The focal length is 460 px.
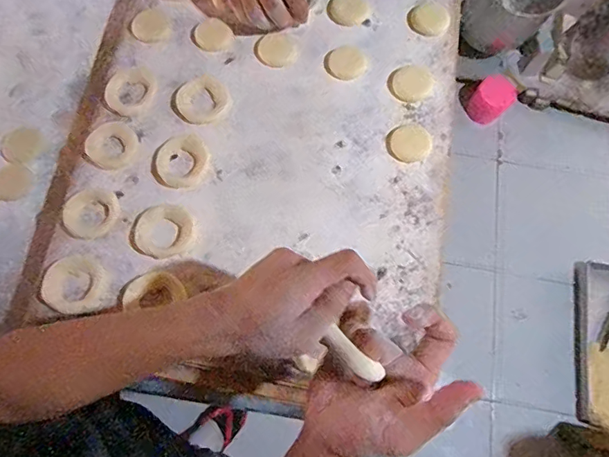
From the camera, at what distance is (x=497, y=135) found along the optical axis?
176.8 cm

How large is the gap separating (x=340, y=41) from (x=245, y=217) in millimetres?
270

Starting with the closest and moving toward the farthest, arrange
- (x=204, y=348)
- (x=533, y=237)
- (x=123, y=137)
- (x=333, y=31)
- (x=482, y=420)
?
(x=204, y=348)
(x=123, y=137)
(x=333, y=31)
(x=482, y=420)
(x=533, y=237)

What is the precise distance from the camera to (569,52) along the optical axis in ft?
5.45

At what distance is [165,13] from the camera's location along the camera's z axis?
586 mm

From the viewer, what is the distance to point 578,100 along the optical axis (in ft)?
5.79

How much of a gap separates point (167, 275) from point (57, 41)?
0.40 meters

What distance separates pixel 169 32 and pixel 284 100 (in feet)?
0.57

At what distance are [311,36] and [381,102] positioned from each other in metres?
0.13

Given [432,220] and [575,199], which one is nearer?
[432,220]

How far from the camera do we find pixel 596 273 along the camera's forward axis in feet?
5.36

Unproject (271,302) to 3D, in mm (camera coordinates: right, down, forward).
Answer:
(-25, 55, 344)

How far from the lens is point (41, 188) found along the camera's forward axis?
21.74 inches

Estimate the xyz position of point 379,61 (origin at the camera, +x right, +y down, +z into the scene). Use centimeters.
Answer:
(9.5, -21.4, 59.8)

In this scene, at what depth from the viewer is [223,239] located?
503 millimetres

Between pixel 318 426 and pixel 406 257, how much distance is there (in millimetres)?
230

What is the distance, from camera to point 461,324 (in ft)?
5.20

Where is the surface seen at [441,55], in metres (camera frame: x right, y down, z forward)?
(0.177, -0.225, 0.613)

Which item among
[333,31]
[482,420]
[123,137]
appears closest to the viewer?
[123,137]

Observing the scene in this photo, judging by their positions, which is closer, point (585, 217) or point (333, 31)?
point (333, 31)

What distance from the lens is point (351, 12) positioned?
2.010ft

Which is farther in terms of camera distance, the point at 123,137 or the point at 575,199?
the point at 575,199

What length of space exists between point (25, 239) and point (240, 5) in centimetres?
38.8
